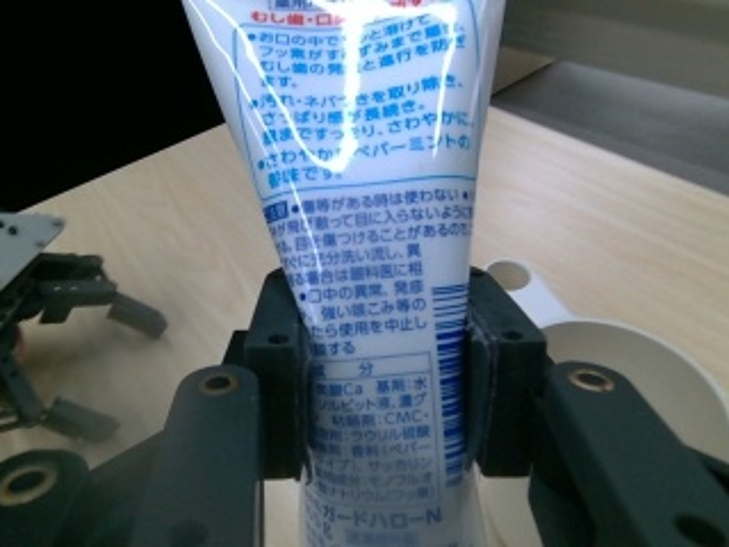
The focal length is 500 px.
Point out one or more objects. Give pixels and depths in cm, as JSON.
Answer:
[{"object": "white toothpaste tube", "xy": [365, 217], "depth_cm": 8.2}]

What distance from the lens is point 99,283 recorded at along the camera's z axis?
1.064ft

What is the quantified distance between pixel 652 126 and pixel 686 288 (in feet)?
4.508

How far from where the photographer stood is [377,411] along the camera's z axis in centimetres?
8.5

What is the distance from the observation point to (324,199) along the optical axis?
0.083 meters

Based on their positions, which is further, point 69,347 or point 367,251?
point 69,347

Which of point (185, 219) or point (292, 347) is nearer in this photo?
point (292, 347)

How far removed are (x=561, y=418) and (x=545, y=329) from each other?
0.147 m

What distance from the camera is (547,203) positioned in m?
0.420

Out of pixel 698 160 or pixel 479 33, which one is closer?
pixel 479 33

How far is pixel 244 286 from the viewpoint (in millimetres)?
383

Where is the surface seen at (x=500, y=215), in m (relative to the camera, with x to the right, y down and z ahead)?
(0.111, -0.048, 0.417)

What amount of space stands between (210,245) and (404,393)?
372 millimetres

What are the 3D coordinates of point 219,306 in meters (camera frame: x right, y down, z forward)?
(-0.111, 0.025, 0.370)

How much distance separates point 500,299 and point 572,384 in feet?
0.074

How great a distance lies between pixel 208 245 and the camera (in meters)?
0.426

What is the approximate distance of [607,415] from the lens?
6.6 centimetres

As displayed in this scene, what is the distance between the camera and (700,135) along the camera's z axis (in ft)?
4.501
